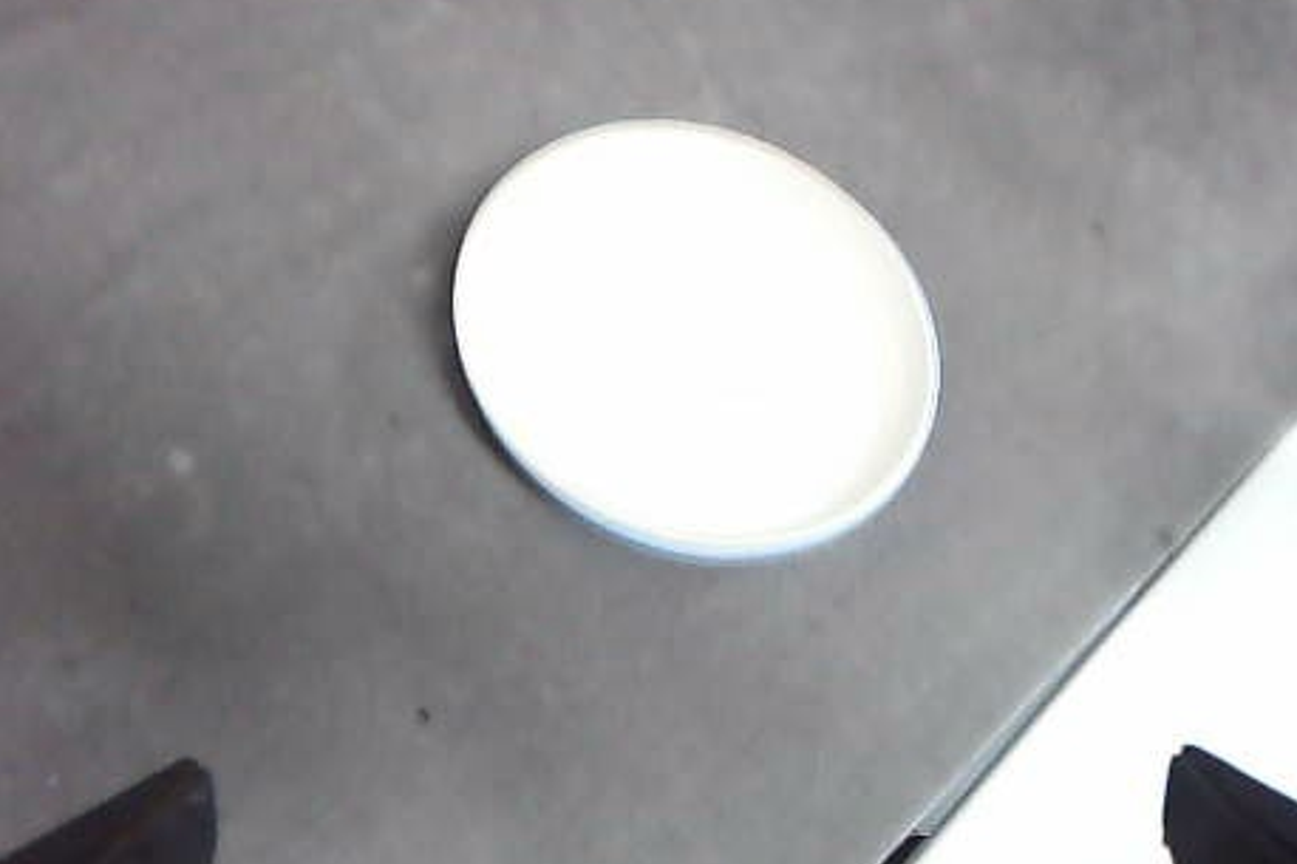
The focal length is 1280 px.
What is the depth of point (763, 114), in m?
0.62
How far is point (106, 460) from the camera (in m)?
0.49
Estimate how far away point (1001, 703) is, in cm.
51.8
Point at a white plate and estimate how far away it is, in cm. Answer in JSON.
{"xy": [695, 335], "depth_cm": 55.3}
